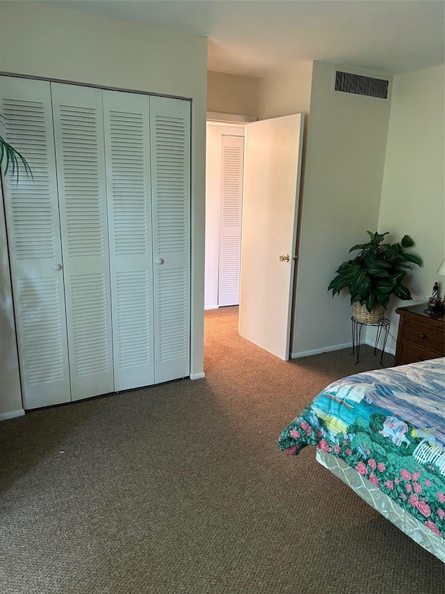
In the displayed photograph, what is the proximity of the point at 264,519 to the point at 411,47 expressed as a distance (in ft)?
10.3

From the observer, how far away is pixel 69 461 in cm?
239

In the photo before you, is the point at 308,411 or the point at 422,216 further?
the point at 422,216

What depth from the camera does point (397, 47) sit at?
2.93 metres

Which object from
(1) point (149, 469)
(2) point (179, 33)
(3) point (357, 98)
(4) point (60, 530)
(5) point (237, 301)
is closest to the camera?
(4) point (60, 530)

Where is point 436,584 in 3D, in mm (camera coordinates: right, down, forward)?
(859, 1153, 1703)

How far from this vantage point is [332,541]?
6.26 feet

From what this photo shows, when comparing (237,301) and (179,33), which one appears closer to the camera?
(179,33)

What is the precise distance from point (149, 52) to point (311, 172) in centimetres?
156

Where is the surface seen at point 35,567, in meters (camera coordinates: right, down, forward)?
(-0.76, 1.10, 1.73)

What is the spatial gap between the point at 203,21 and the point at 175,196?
3.54 ft

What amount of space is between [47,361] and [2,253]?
765 millimetres

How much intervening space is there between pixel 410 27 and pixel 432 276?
74.1 inches

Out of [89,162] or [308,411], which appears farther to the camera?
[89,162]

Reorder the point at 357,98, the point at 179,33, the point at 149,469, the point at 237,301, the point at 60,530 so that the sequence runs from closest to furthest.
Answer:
1. the point at 60,530
2. the point at 149,469
3. the point at 179,33
4. the point at 357,98
5. the point at 237,301

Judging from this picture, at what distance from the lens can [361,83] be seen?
358cm

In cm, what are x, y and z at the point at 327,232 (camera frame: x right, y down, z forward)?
(93, -58, 377)

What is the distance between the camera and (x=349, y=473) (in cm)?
195

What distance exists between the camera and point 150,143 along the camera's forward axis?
2857mm

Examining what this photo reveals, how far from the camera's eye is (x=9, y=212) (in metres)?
2.55

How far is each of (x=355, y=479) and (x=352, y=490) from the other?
37 cm

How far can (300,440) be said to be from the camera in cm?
204

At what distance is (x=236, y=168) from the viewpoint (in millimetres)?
5195
